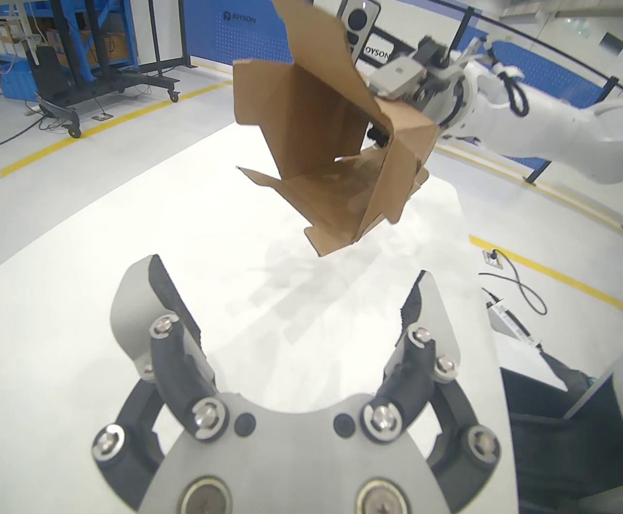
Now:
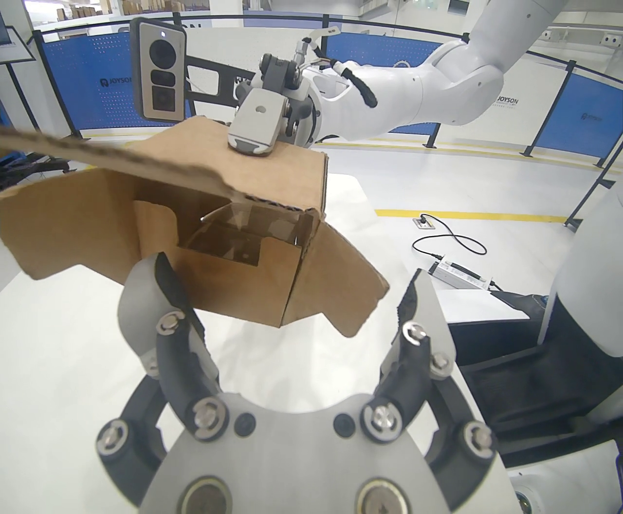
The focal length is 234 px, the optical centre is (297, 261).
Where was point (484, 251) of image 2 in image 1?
[543, 311]
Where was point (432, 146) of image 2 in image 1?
[532, 182]
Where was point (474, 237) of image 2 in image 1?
[539, 293]
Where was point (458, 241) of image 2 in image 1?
[521, 290]
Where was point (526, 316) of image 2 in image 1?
[565, 388]
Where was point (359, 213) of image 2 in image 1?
[451, 226]
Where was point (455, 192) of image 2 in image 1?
[538, 239]
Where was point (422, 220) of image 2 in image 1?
[493, 255]
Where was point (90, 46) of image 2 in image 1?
out of view
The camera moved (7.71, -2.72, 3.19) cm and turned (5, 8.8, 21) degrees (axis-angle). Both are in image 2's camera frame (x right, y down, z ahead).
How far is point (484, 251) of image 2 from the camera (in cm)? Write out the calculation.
Match in image 1: (543, 311)
Lens distortion: too large to triangulate
Depth ≈ 143.7 cm
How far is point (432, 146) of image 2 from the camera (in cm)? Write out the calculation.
Match in image 1: (532, 182)
Lens distortion: too large to triangulate
Depth ≈ 311.1 cm
